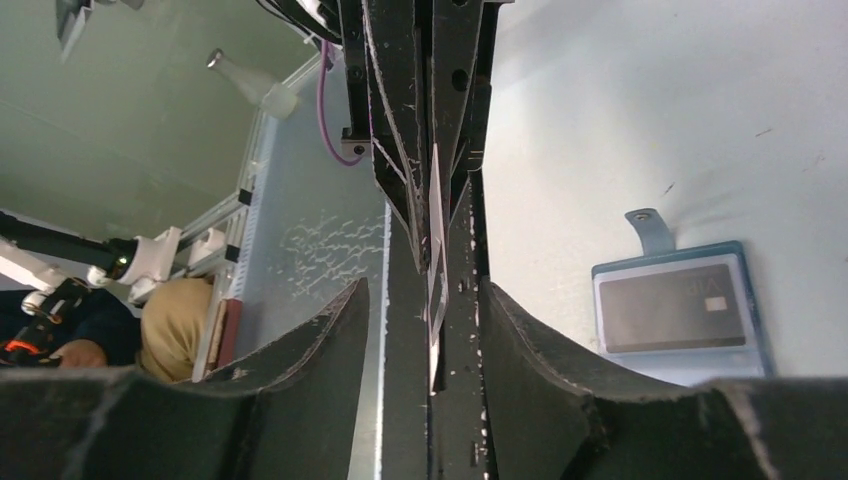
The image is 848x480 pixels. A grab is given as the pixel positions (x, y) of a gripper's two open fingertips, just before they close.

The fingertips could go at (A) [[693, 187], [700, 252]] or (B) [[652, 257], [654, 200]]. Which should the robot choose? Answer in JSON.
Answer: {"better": "B", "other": "misses"}

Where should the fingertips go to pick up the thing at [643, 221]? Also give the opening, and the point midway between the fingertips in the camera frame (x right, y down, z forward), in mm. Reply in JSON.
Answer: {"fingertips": [[620, 232], [682, 225]], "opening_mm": 43, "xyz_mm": [168, -8, 323]}

